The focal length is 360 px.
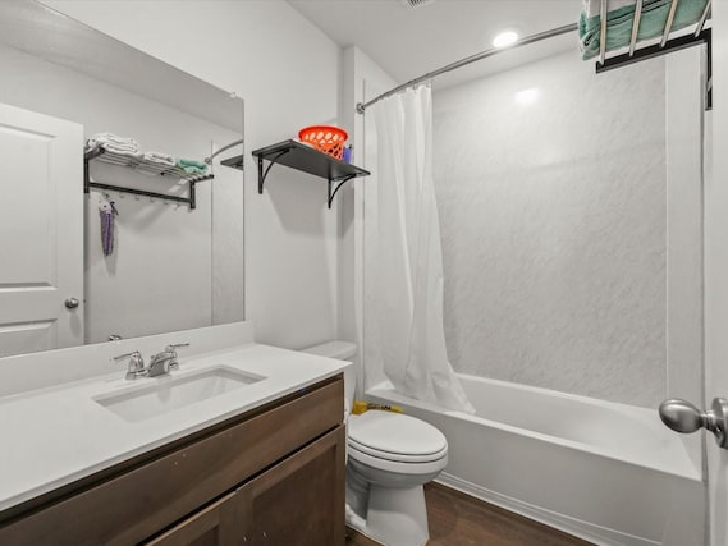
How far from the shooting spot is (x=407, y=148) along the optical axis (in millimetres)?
1985

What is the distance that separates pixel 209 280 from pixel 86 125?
0.66 m

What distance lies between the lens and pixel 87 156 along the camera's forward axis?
3.64ft

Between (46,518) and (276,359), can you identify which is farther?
(276,359)

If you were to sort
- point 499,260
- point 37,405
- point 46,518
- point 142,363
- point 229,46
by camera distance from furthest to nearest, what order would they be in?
point 499,260 > point 229,46 > point 142,363 > point 37,405 > point 46,518

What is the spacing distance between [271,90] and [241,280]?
946 mm

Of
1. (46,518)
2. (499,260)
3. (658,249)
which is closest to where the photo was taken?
(46,518)

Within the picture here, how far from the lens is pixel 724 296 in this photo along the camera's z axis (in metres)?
0.51

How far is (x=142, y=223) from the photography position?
4.15 ft

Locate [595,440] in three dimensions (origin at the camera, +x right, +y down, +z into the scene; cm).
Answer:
(126, 91, 198)

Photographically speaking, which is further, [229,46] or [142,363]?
[229,46]

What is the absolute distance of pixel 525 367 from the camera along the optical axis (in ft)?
7.66

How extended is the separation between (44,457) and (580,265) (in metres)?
2.45

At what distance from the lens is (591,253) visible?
2.13m

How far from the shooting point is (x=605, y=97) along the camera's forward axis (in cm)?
210

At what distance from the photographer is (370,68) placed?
7.46 feet

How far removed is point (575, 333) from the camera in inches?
86.1

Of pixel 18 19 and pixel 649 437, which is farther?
pixel 649 437

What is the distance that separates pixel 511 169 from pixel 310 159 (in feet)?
4.60

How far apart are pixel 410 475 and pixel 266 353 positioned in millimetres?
751

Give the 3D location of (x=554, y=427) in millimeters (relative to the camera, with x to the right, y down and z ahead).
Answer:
(1123, 915, 2143)

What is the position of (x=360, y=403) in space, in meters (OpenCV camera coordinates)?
(-0.02, 0.69, 1.90)

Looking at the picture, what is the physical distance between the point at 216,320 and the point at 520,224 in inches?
76.0
